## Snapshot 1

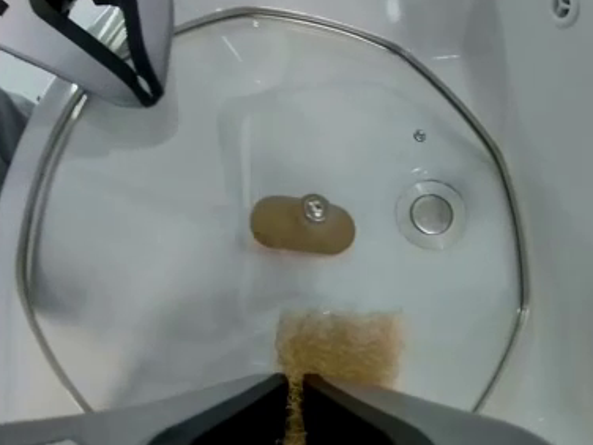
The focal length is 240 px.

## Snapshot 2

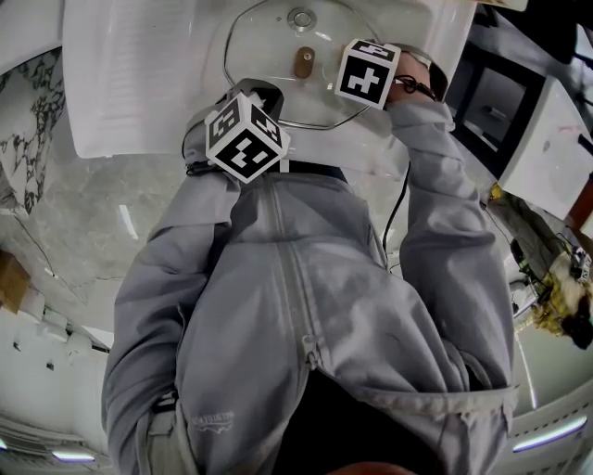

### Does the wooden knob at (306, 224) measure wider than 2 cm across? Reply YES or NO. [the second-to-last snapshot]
YES

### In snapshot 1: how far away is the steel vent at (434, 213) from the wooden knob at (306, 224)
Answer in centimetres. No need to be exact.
12 cm

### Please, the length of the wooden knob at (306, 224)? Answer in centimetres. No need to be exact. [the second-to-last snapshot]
7 cm

